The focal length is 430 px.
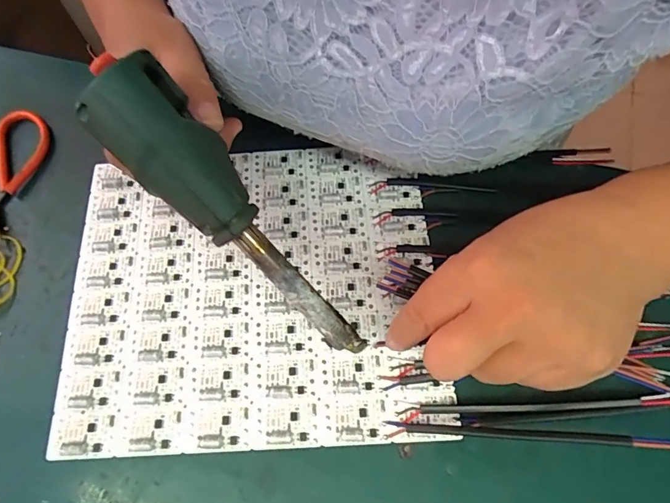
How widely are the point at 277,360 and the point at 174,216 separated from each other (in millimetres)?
127

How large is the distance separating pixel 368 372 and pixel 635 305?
13.8 centimetres

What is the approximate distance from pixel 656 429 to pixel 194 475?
0.26 metres

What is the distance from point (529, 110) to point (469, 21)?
2.10 inches

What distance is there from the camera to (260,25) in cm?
22.0

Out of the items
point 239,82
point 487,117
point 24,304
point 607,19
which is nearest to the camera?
point 607,19

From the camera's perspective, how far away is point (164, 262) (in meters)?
0.29

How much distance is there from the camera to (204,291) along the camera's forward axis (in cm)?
28.3

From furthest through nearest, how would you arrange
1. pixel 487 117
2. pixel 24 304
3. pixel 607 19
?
pixel 24 304 > pixel 487 117 > pixel 607 19

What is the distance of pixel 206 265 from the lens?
291mm

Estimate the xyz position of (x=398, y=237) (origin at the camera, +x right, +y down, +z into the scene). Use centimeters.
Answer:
(4.3, -1.0, 29.9)

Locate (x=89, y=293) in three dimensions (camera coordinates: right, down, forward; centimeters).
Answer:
(-16.5, 2.8, 28.0)

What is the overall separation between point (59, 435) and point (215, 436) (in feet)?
0.31

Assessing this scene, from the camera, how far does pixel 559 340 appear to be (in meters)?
0.19

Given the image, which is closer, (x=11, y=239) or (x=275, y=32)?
(x=275, y=32)

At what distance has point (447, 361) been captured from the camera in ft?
0.64

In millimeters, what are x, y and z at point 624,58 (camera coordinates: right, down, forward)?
(125, -84, 198)

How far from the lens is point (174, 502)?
23.5 cm

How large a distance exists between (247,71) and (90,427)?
22.5 centimetres

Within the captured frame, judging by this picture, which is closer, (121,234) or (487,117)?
(487,117)

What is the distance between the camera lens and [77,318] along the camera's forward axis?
27.3 cm

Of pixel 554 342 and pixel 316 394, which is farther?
pixel 316 394

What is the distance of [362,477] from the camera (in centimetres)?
24.1
